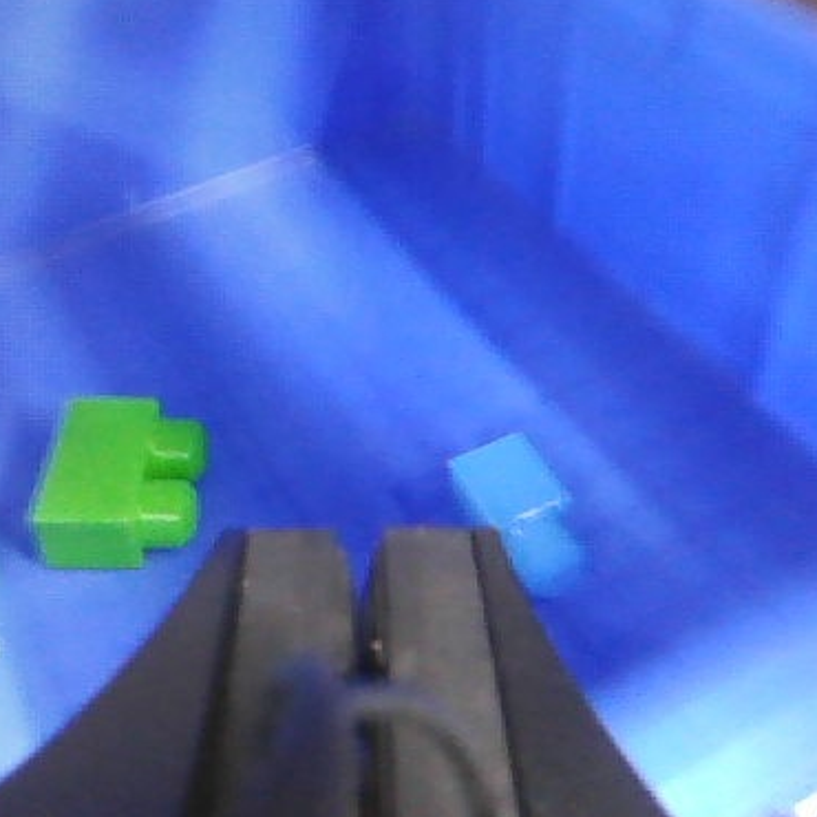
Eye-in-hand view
If the goal is to get the green block at (x=115, y=495) farther from the photo's vertical midline, should I tap its right or left side?
right

Which way, right or left, should the robot turn its wrist to bring the green block at (x=115, y=495) to the middle of the picture?
left

